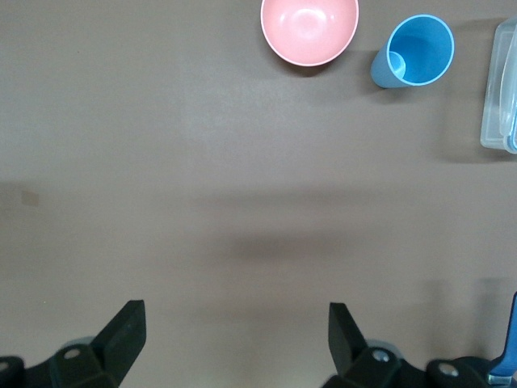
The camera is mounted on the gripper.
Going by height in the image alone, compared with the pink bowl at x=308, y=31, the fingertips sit lower.
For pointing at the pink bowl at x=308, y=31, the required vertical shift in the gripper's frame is up.
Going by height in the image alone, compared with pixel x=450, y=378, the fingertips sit higher.
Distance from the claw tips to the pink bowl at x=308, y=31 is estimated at 17.4 in.
